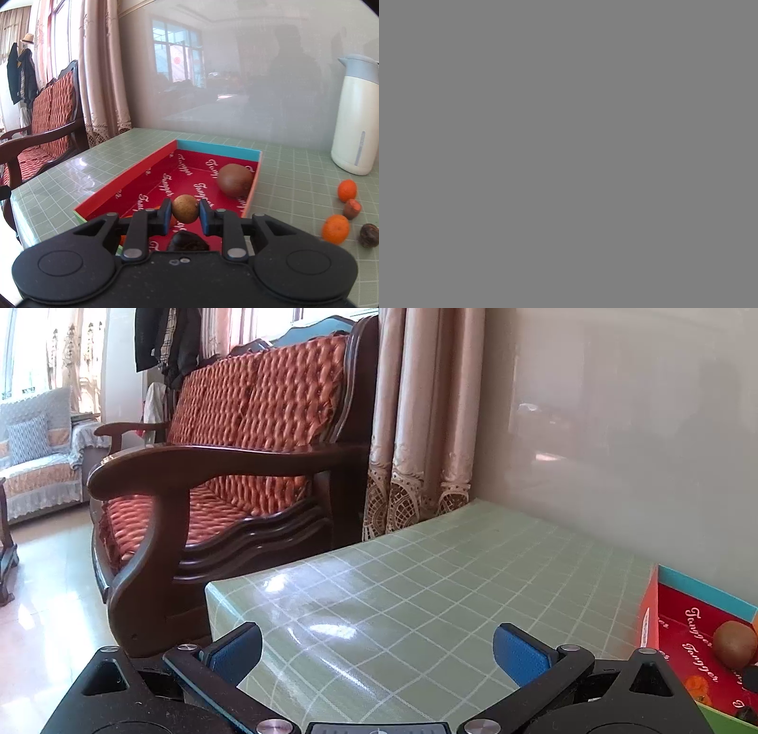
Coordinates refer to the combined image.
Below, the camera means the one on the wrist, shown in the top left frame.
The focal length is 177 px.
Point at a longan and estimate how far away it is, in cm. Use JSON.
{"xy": [185, 211], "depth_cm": 11.8}
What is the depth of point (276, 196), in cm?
25.0
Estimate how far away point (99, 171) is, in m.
0.364
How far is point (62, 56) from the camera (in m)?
1.129
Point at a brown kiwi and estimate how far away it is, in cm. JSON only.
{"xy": [234, 180], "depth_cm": 23.9}
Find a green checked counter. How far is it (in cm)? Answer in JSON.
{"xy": [296, 175], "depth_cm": 29.2}
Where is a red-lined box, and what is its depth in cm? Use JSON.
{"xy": [133, 176], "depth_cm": 24.9}
